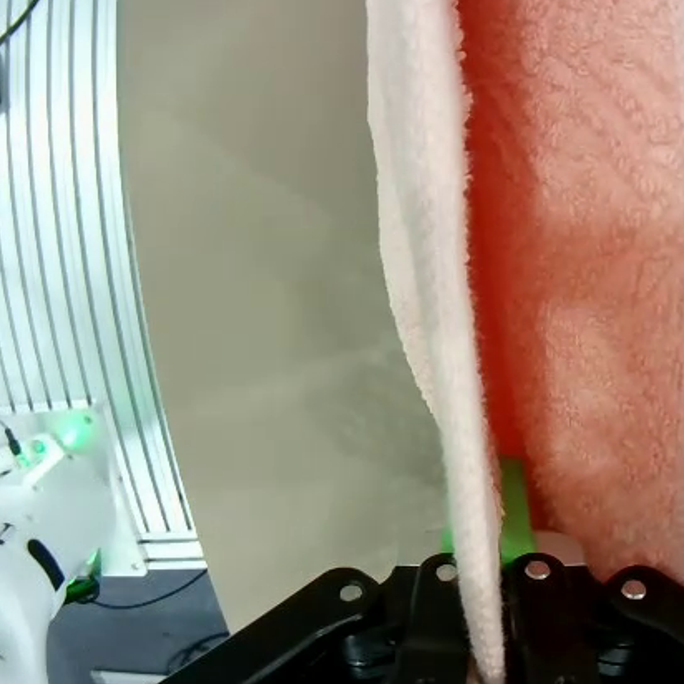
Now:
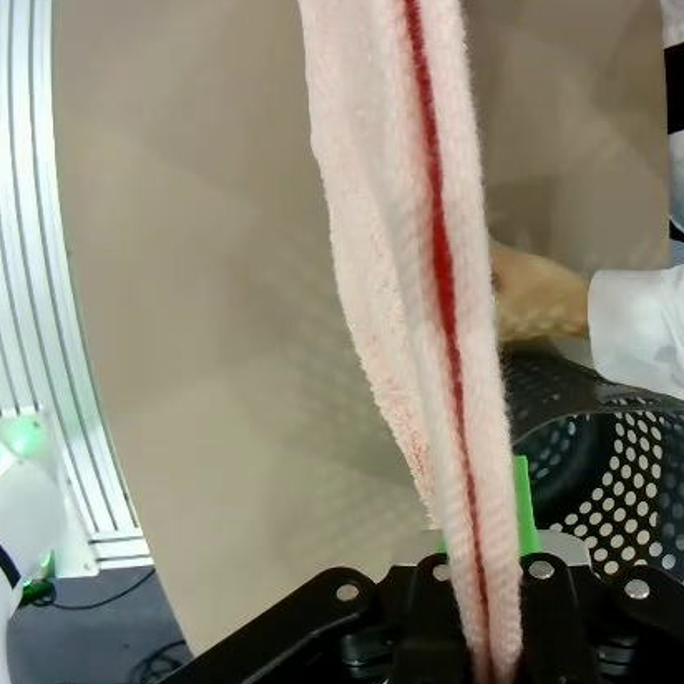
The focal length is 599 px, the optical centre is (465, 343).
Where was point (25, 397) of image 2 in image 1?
[78, 390]
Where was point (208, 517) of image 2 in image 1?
[270, 527]
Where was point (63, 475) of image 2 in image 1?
[115, 473]
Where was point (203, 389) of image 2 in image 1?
[272, 395]
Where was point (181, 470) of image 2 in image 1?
[244, 478]
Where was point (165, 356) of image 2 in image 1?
[232, 358]
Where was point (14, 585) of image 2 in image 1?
[57, 587]
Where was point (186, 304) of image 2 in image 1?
[259, 304]
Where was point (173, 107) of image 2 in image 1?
[251, 91]
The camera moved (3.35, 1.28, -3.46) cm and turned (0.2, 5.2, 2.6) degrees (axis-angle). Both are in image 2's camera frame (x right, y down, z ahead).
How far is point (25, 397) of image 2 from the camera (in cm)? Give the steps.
Match in image 1: (78, 390)
Lens distortion: too large to triangulate
Depth: about 59.5 cm
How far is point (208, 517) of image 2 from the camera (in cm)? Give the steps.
Match in image 1: (270, 527)
Lens distortion: too large to triangulate
Depth: about 56.0 cm
